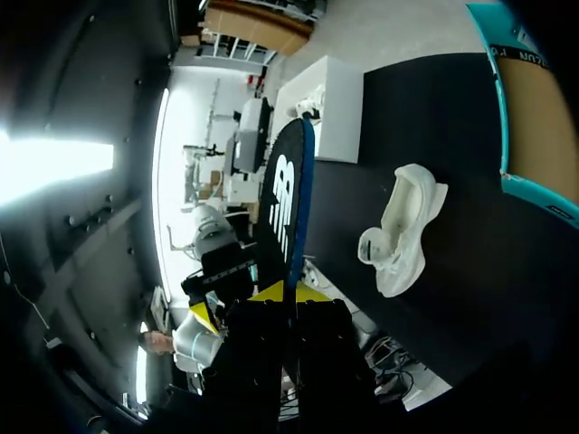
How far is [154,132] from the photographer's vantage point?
11.199 feet

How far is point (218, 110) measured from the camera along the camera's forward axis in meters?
3.86

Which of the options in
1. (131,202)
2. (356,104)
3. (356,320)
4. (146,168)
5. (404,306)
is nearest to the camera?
(404,306)

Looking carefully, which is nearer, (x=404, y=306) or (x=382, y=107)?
(x=404, y=306)

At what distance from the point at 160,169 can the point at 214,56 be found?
3.08m

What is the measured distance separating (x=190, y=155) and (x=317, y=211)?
132.0cm

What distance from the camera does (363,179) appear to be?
1.647 feet

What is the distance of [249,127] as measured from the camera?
1546mm

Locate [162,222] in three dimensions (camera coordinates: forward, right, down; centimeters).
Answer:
(412.1, -326.0, 26.2)

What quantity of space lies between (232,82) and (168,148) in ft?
7.24

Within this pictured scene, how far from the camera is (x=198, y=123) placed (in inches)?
148.51

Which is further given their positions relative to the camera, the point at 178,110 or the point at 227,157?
the point at 178,110

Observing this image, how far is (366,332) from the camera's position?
0.94 m

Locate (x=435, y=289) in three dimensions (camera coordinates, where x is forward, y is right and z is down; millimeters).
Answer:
(289, 303, 160)

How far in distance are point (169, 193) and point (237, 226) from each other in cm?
192.0

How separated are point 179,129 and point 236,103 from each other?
150.5 centimetres

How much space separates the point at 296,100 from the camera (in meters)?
0.68

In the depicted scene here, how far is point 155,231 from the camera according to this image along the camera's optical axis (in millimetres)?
4037

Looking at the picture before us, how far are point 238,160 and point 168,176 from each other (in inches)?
109.35

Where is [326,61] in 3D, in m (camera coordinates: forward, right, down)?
(0.394, 0.098, -0.408)

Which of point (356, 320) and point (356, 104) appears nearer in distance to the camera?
point (356, 104)

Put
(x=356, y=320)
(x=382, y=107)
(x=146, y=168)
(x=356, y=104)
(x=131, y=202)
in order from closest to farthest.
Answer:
1. (x=382, y=107)
2. (x=356, y=104)
3. (x=356, y=320)
4. (x=131, y=202)
5. (x=146, y=168)

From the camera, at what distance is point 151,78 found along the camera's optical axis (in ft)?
9.35
